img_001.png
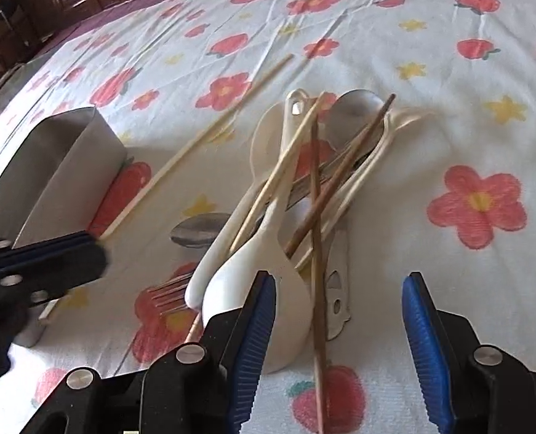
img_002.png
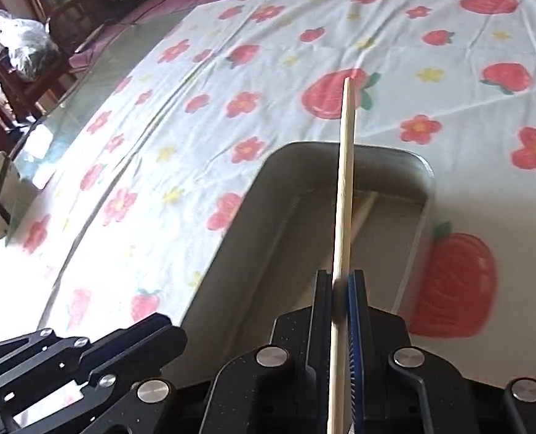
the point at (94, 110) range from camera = 62.9 centimetres.
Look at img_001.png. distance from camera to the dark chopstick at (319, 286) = 18.9 centimetres.
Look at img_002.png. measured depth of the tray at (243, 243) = 26.4 centimetres.
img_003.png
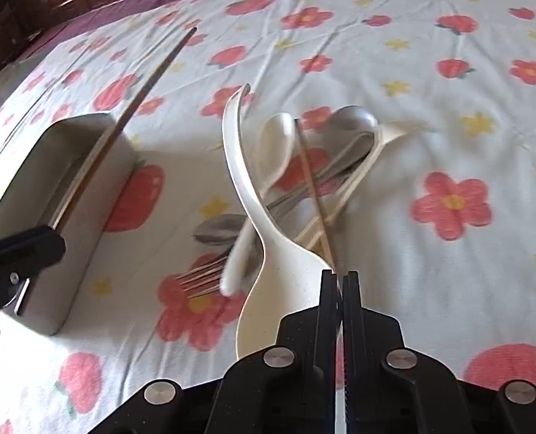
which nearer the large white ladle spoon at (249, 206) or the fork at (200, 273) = The large white ladle spoon.
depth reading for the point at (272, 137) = 30.6 centimetres.
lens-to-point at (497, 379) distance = 16.0 centimetres.
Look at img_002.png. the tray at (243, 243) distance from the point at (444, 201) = 14.7 centimetres.
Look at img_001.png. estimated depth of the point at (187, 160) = 29.2 centimetres.
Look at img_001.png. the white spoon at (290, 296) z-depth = 17.5 centimetres.
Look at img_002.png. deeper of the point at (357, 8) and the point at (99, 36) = The point at (99, 36).
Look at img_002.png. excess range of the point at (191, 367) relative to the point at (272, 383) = 15.6 centimetres.
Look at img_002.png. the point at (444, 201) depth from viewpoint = 25.2 centimetres.
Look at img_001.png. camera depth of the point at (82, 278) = 15.3 centimetres.
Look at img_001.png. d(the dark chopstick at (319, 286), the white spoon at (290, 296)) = 2.2 centimetres.
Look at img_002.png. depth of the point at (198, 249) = 32.8 centimetres.
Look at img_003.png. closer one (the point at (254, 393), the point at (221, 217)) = The point at (254, 393).
